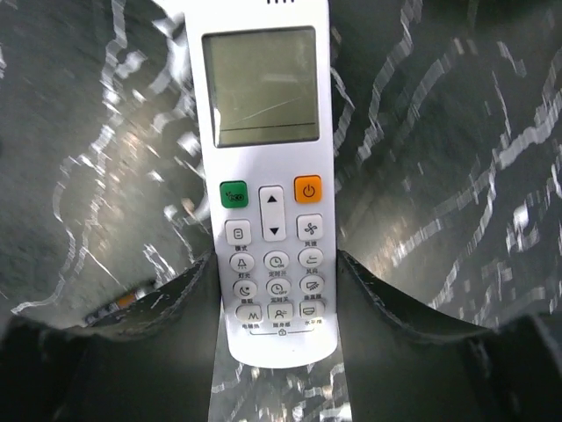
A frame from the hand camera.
Please identify which of point <98, 392> and point <172, 25> is nearest the camera.
A: point <172, 25>
B: point <98, 392>
-> B
Which has the larger distance to the camera, point <51, 321> or point <35, 155>?
A: point <35, 155>
B: point <51, 321>
-> B
Can you estimate how far point <265, 389> is from point <172, 25>?
A: 25 cm
B: 17 cm
-> B
How far apart are point <35, 155> and point <268, 21> in real space, point to point?
A: 11 cm
B: 22 cm
-> A
which is deeper point <164, 316> or point <268, 21>
A: point <268, 21>
B: point <164, 316>
-> A
